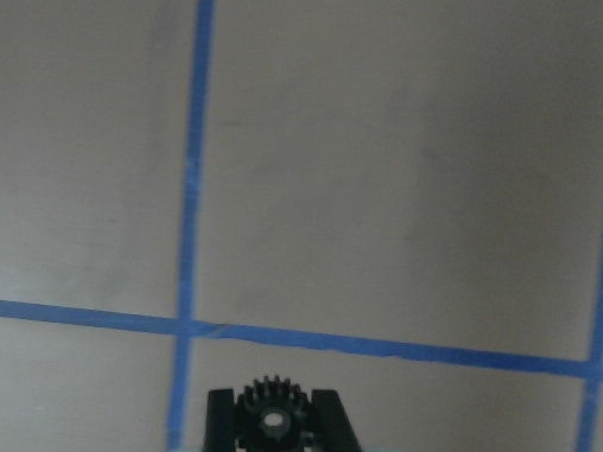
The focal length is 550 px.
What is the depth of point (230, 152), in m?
0.312
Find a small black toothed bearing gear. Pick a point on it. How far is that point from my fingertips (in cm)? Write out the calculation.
Where the fingertips would meet: at (272, 424), depth ≈ 16.0 cm
Small black toothed bearing gear: at (272, 412), depth ≈ 14.4 cm
Forward = object depth − fingertip depth = 14.4 − 16.0 = -1.6 cm
Right of the fingertips ≈ -0.1 cm
Down from the fingertips ≈ -0.9 cm
Distance = √(forward² + right² + down²) = √((-1.6)² + (-0.1)² + (-0.9)²) = 1.8 cm
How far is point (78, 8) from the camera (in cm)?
30.7
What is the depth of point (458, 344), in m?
0.319
